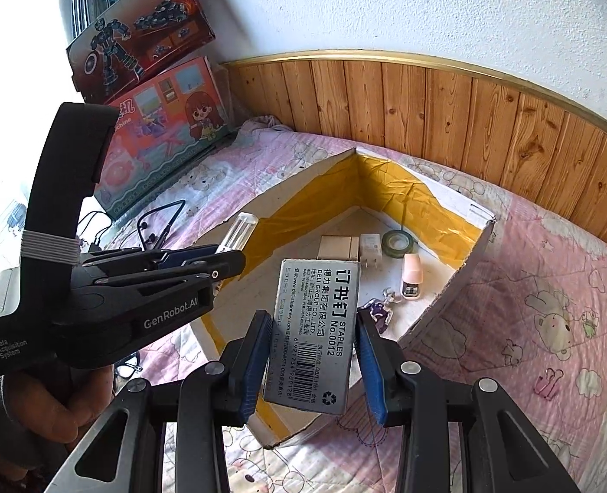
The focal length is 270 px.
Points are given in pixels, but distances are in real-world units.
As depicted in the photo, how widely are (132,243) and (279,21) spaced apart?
59.8cm

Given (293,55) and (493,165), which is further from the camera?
(293,55)

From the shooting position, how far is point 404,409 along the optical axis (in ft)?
0.204

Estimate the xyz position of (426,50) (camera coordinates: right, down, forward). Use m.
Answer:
(0.211, -0.342, 0.336)

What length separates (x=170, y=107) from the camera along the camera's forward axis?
0.596 m

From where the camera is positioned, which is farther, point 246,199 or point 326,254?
point 246,199

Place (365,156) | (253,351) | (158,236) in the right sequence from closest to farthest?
(253,351)
(365,156)
(158,236)

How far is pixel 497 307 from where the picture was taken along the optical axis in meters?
0.268

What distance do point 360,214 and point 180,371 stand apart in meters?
0.351

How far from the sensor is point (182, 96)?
0.607 metres

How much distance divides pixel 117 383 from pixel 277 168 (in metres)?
0.508

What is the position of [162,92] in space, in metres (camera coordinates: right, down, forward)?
(-0.381, -0.413, 0.559)

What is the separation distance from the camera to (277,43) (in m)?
0.504

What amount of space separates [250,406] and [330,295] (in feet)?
0.183

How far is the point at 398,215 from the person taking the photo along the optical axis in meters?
0.365

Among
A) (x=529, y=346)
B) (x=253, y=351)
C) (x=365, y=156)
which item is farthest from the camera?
(x=365, y=156)

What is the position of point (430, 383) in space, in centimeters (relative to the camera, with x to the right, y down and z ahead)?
(3.8, 4.1, 6.6)

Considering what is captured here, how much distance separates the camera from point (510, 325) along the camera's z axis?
9.80 inches

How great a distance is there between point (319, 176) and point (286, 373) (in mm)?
290

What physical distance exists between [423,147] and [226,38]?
1.993 ft

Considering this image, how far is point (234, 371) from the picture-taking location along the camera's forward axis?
0.076 metres

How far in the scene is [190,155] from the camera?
0.702m

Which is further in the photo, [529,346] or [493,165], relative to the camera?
[493,165]
